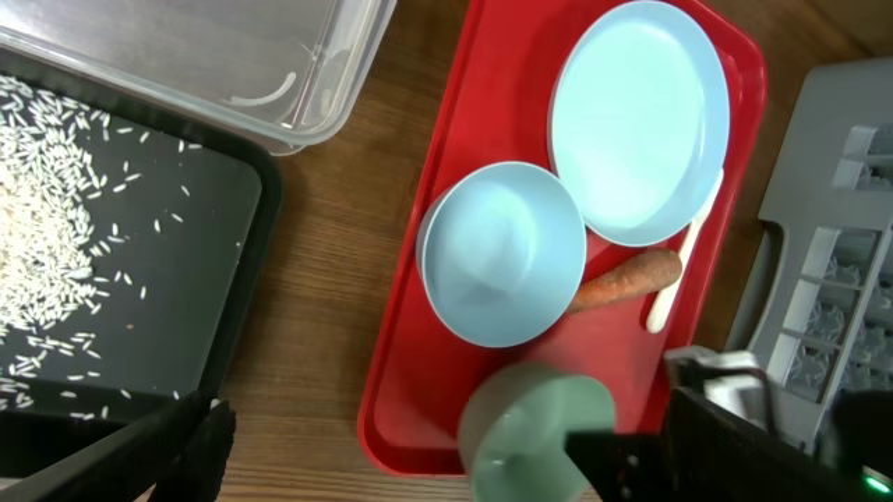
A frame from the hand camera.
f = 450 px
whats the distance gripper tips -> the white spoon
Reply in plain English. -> Approximately 14.3 inches.
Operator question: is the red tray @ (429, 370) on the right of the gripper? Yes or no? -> No.
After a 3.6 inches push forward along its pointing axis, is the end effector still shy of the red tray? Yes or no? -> Yes.
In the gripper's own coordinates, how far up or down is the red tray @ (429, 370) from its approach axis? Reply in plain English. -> It's 5.9 inches down in the gripper's frame.
